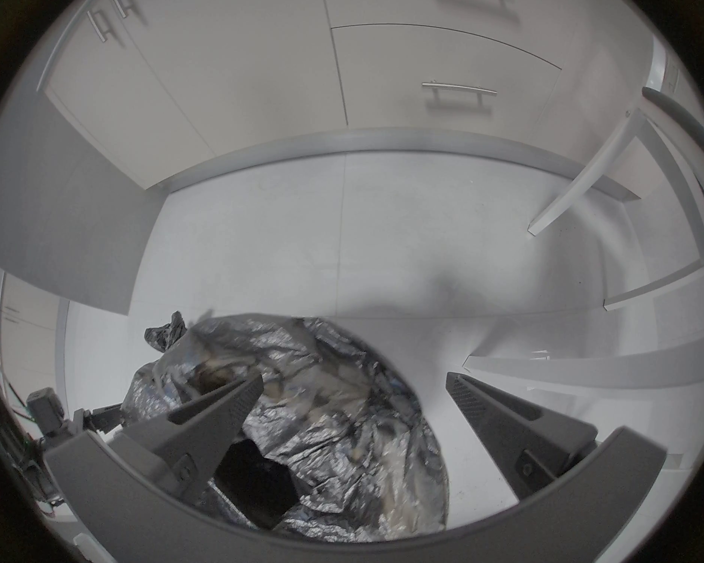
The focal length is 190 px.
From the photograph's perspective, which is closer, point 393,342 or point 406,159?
point 393,342

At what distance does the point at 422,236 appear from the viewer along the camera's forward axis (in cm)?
38.7

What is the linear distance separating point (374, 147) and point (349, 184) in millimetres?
145

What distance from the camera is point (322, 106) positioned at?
12.27 inches

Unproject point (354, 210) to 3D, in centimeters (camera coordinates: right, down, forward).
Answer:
(0.7, -16.1, 42.4)

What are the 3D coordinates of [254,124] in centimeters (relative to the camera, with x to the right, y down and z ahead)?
(-22.4, -36.2, 33.9)

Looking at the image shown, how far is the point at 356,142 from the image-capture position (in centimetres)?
43.8

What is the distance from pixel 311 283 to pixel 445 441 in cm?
39.4

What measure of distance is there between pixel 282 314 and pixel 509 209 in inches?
23.10

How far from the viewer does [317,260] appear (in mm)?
396

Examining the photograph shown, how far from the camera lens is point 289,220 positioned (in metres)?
0.435

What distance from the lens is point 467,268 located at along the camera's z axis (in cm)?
35.7

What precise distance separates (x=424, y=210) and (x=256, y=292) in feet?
1.351

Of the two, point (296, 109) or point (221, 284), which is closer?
point (296, 109)

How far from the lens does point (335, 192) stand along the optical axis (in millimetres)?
446

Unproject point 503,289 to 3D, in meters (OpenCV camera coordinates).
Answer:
(0.311, 0.016, 0.335)

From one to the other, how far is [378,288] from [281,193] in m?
0.355

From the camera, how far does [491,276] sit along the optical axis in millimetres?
346

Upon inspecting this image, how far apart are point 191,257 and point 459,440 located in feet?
2.500

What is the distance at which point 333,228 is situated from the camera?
1.361 ft
